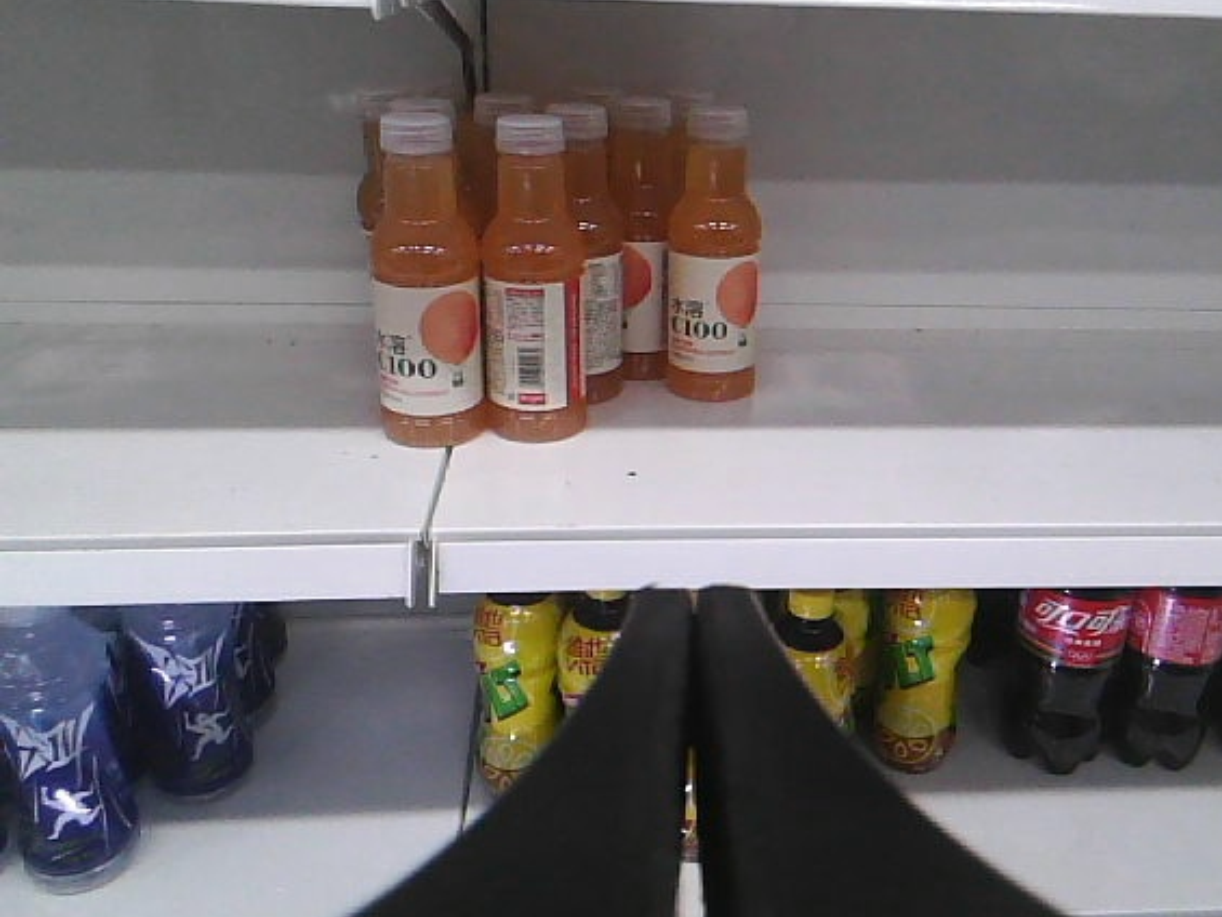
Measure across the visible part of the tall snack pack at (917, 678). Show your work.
Actual span ~ 5.7 cm
Opposite edges: (880, 675), (955, 683)
Apparent span = sqrt((955 - 880)**2 + (683 - 675)**2) = 75 px
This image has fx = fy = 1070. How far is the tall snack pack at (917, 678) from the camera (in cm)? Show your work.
Depth = focal length * actual span / apparent span = 1070 * 5.7 / 75 = 81.3 cm
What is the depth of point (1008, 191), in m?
0.87
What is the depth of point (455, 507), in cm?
59.6
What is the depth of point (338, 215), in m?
0.84
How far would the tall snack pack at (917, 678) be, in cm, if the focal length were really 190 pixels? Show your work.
Depth = focal length * actual span / apparent span = 190 * 5.7 / 75 = 14.4 cm
